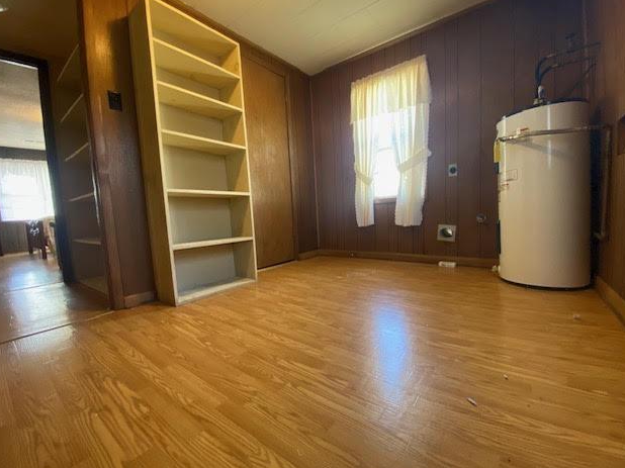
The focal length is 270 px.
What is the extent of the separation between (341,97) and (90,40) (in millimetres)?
2256

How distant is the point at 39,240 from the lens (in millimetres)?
4938

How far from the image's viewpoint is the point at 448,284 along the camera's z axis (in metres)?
1.85

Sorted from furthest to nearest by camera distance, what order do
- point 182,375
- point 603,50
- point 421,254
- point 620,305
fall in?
1. point 421,254
2. point 603,50
3. point 620,305
4. point 182,375

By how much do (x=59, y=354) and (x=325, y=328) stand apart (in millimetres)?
1127

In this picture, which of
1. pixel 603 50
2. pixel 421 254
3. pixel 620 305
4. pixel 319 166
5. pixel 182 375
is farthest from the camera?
pixel 319 166

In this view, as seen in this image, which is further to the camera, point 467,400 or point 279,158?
point 279,158

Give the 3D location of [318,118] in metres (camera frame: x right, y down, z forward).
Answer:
(0.07, -1.42, 3.30)

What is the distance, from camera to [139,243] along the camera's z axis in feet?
5.82

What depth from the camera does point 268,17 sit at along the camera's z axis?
233 cm

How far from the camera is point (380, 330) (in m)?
1.19

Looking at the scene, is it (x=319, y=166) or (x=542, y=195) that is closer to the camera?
(x=542, y=195)

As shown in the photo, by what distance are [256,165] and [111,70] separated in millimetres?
1273

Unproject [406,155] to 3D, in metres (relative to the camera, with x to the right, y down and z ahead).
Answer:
(0.91, -0.76, 2.58)

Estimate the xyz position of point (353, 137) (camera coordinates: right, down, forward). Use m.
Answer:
(0.46, -1.07, 2.97)

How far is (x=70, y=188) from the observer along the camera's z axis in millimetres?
2513

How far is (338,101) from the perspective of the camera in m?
3.11

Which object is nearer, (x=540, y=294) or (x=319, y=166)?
(x=540, y=294)

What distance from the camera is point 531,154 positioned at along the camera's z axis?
5.18 ft

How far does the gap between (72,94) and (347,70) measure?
8.99 feet

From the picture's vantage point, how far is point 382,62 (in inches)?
107

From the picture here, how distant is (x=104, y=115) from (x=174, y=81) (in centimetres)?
58

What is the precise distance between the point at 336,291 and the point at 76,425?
1366 millimetres
